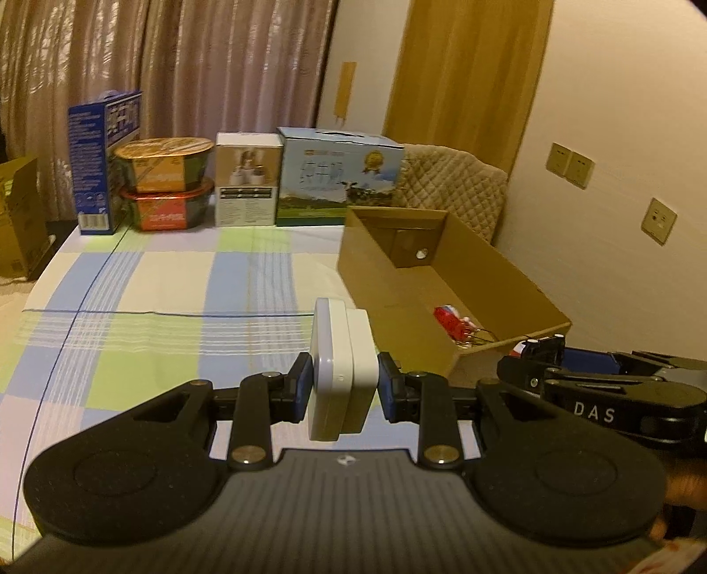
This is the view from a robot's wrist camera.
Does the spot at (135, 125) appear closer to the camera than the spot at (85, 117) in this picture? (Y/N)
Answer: N.
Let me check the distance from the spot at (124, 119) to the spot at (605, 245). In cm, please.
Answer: About 120.7 cm.
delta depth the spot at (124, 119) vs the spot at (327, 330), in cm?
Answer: About 37.9 cm.
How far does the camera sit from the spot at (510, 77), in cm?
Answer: About 79.0 cm.
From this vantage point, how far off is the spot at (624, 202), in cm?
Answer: About 61.5 cm.
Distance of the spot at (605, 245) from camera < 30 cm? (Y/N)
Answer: N.
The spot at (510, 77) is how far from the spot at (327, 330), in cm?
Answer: About 105.2 cm.
